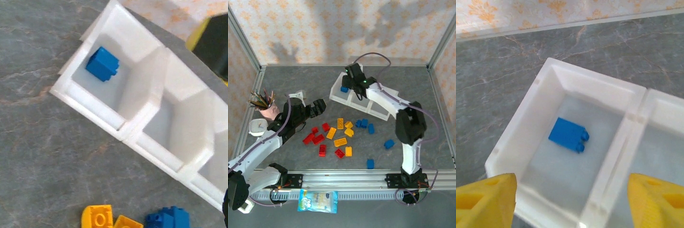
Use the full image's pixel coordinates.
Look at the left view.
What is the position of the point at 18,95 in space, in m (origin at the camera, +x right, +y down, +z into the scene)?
(-0.119, -0.022, 0.289)

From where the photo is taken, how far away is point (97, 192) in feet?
1.006

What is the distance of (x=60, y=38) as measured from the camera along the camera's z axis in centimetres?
37.2

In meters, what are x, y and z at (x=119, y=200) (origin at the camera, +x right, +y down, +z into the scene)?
(0.007, 0.118, 0.323)

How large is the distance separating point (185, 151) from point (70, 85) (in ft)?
0.710

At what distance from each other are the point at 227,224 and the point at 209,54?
161 millimetres

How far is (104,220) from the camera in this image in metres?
0.272

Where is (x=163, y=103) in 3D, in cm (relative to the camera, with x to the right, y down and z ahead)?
(9.8, -2.0, 47.2)

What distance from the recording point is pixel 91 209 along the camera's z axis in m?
0.272

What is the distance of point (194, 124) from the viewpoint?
1.341 ft

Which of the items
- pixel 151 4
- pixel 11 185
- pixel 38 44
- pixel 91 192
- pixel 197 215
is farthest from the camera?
pixel 151 4

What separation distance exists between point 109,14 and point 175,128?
23.4cm

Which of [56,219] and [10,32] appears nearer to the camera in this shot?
[56,219]

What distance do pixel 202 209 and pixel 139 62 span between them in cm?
28.6

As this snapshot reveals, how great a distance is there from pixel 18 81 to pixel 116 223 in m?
0.218

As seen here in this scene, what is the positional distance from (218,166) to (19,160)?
1.230 feet

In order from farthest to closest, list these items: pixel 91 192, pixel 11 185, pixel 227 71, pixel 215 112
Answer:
1. pixel 215 112
2. pixel 91 192
3. pixel 11 185
4. pixel 227 71

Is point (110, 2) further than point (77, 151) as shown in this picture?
Yes

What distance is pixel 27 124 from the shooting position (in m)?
0.282

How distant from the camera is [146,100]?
0.323m

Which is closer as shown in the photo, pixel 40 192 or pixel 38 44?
pixel 40 192

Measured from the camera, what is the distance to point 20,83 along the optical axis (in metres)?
0.297

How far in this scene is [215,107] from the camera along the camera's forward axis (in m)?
0.467
